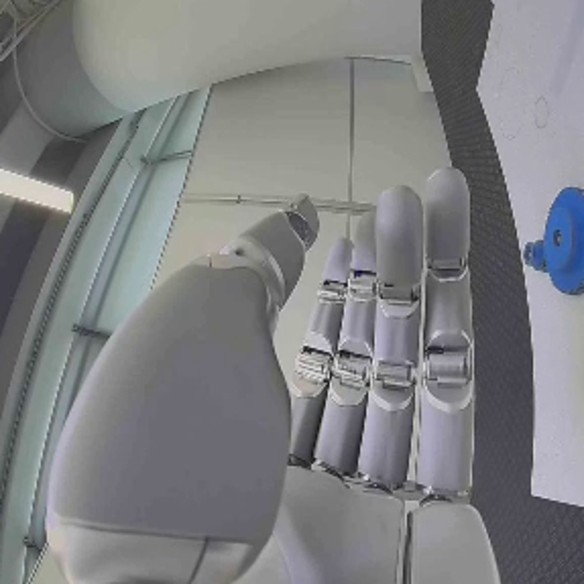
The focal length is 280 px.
> Could you estimate how far the point at <306, 23> is from the camera? Roughly is fine.
1.0 meters
> the depth at the point at <151, 117>? Roughly is fine.
2.0 meters
> If I'm looking through this camera, how far away is the point at <239, 1>? Roughly is fine.
0.9 meters
> Okay, how far behind the point at <357, 117> does the point at <273, 70> sit? Roughly is fine.
0.2 meters
> Checking: how far is the point at <70, 377> from my camera right now? Roughly is fine.
1.5 meters
> Is the point at <326, 125> less than 3 meters away from where the picture was taken? Reply YES or NO.
YES
